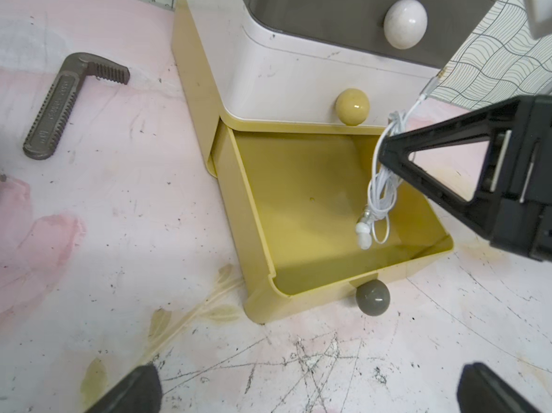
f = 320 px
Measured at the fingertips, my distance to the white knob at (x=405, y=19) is 210 millimeters.
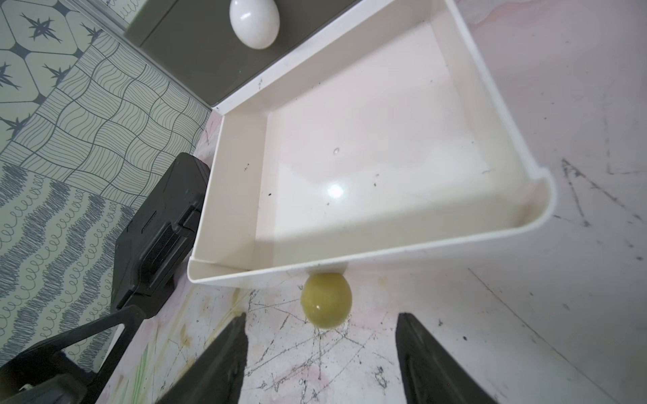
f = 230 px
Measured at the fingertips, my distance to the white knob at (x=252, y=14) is 154 millimeters.
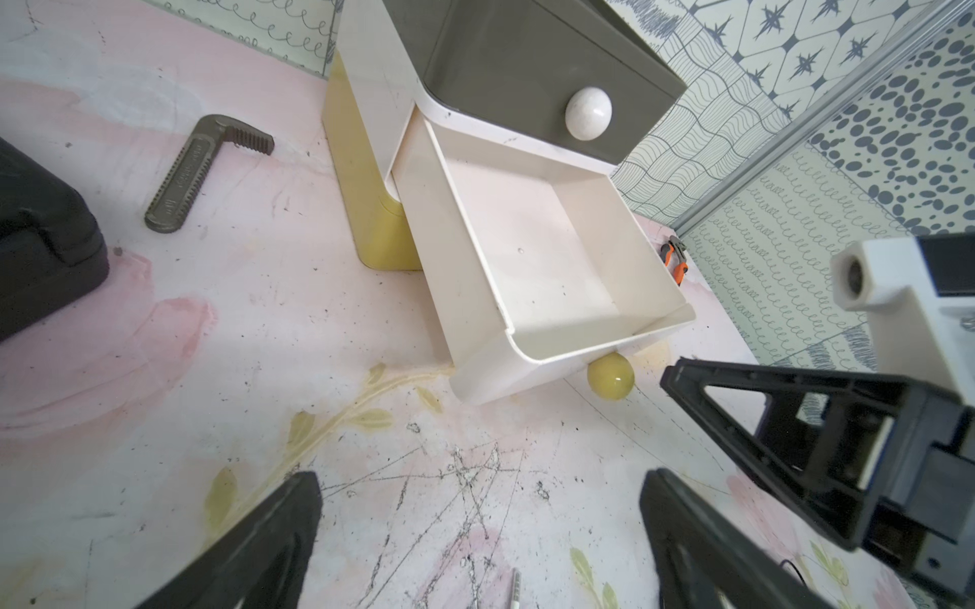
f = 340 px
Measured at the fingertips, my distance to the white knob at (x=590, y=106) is 209 millimeters.
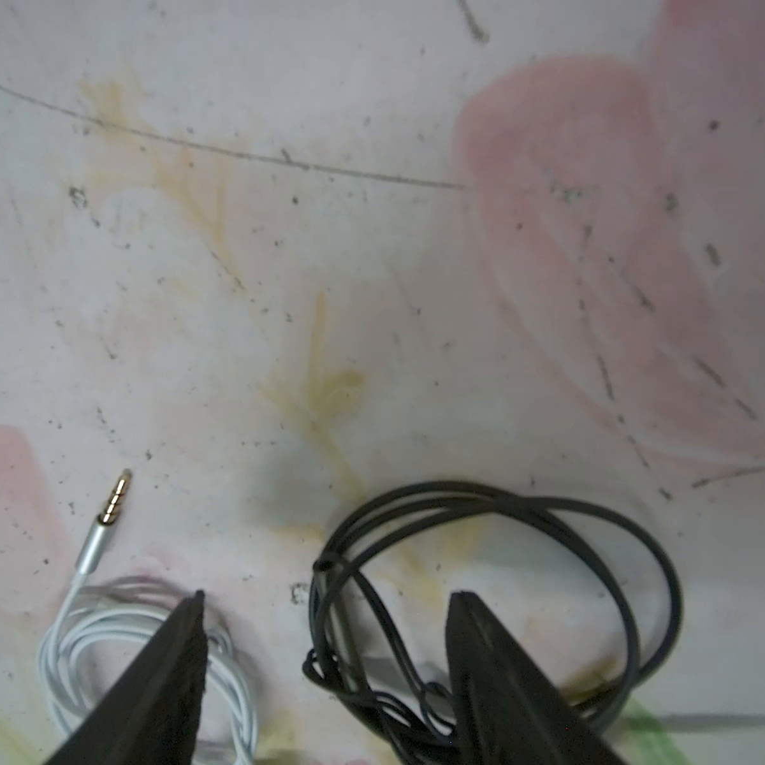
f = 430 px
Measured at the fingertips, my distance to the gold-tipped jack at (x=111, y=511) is 68 millimeters.
